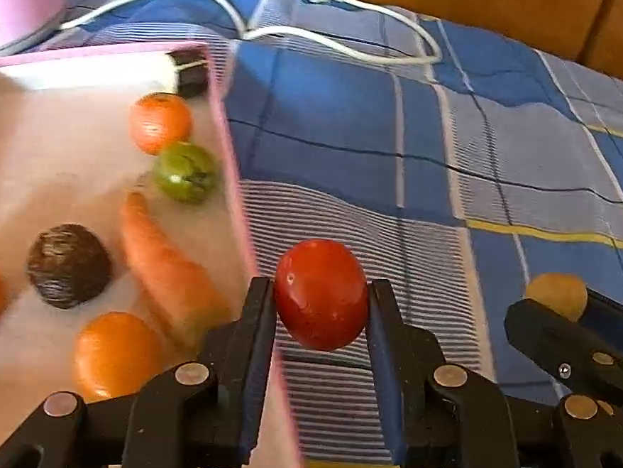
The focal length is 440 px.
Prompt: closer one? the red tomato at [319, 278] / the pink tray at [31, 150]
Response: the red tomato

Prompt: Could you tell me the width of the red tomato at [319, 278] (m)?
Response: 0.024 m

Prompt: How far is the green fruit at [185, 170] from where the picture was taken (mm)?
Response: 210 mm

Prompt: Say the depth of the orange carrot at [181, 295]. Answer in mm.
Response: 159 mm

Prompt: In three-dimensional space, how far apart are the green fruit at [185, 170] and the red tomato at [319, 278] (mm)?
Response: 123 mm

